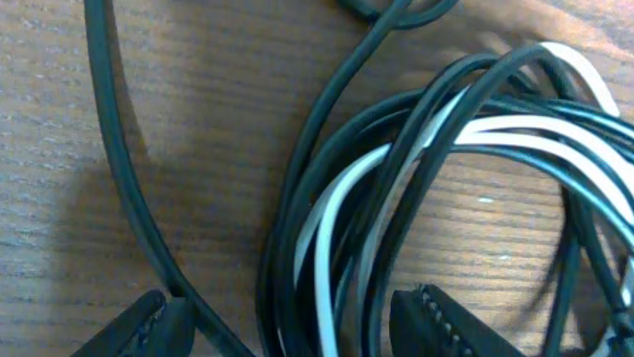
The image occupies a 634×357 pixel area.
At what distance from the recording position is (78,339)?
100mm

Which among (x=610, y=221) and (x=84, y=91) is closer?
(x=84, y=91)

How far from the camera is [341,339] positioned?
0.386 feet

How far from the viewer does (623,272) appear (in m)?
0.15

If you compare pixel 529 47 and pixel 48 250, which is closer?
pixel 48 250

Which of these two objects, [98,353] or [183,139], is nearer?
[98,353]

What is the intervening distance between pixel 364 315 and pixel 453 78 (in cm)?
6.0

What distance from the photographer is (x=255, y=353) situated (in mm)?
113

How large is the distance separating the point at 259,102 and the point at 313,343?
0.06 metres

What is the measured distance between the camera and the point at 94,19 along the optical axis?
101 millimetres

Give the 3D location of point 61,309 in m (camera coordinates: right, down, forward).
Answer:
(-0.056, 0.029, 0.099)

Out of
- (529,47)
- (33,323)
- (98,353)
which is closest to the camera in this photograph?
(98,353)

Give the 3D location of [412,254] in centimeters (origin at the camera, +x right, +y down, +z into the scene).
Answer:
(2.6, 2.0, 12.8)

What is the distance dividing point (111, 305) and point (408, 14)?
0.11 metres

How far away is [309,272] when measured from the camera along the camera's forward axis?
0.11 metres

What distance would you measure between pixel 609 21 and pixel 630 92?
0.080ft

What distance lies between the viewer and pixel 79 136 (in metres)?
0.10

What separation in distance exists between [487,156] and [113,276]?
0.10 meters

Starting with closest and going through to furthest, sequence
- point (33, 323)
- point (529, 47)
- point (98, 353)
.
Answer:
point (98, 353)
point (33, 323)
point (529, 47)

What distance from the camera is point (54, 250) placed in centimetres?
9.9

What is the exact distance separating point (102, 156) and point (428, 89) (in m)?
0.08

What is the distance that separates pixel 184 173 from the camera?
108 mm

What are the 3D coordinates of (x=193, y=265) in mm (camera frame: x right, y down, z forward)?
(-29, 21, 109)
